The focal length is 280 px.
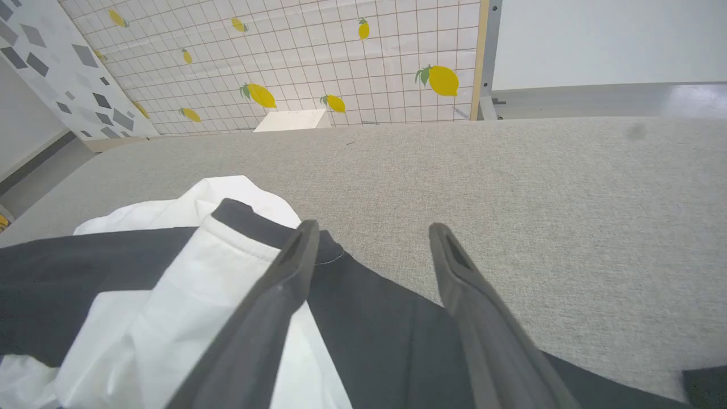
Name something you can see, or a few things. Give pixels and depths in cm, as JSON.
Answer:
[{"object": "wall", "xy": [341, 51], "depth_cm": 74.1}]

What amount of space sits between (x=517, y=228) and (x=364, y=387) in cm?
16.5

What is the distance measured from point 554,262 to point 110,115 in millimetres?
1529

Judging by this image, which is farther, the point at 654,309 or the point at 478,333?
the point at 654,309

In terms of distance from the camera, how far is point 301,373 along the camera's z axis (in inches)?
6.42

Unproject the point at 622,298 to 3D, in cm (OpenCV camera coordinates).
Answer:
(16.9, 6.2, 17.6)

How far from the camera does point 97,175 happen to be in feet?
1.385

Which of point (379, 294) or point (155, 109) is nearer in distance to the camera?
point (379, 294)

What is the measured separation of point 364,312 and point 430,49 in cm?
69.3

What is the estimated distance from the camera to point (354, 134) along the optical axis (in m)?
0.367

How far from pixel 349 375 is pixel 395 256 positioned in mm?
91

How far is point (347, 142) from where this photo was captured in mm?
356

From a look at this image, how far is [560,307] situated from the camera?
180 millimetres

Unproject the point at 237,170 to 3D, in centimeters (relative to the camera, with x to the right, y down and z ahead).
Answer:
(-15.7, -4.2, 35.1)

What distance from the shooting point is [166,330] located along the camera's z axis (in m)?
0.139

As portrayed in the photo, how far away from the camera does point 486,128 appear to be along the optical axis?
1.086ft

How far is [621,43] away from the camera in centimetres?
71.3

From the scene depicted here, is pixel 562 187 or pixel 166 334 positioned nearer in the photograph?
pixel 166 334
